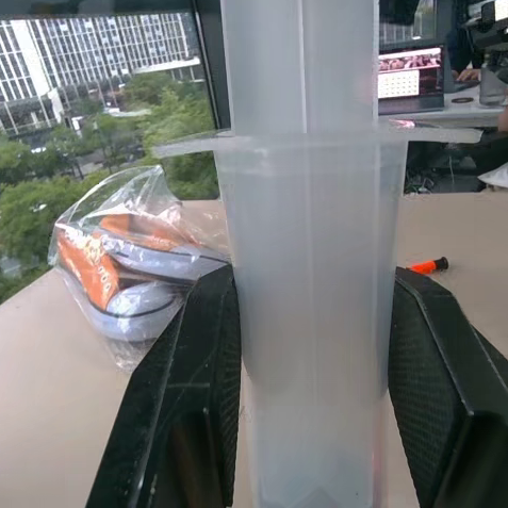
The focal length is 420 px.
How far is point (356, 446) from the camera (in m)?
0.091
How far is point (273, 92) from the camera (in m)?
0.074
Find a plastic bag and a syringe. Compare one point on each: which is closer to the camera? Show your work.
Plastic bag: at (131, 263), depth: about 36.3 cm
Syringe: at (306, 263), depth: about 7.8 cm
Comparison: 7.8 < 36.3
Closer: syringe
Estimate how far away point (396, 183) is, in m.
0.076
